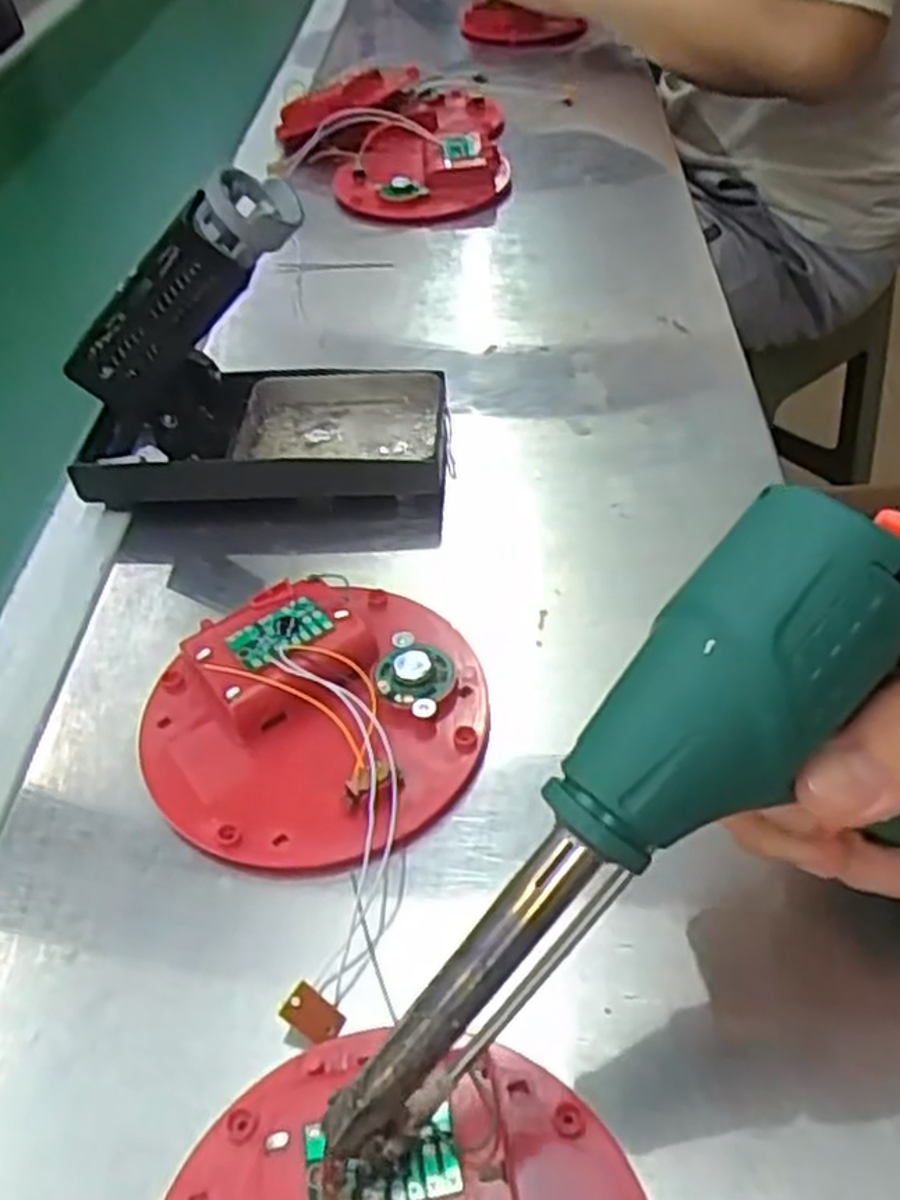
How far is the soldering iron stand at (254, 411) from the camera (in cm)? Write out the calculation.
Edge pixels: (63, 371), (439, 371)
Physical size: about 16.8 cm
Apparent size = 439 - 63 = 376 px
Focal length: about 960 px
Distance = focal length * physical size / apparent size = 960 * 16.8 / 376 = 42.9 cm
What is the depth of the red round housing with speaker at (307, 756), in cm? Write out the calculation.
Edge pixels: (139, 725), (489, 725)
Physical size: about 12.4 cm
Apparent size = 489 - 139 = 350 px
Distance = focal length * physical size / apparent size = 960 * 12.4 / 350 = 34.0 cm
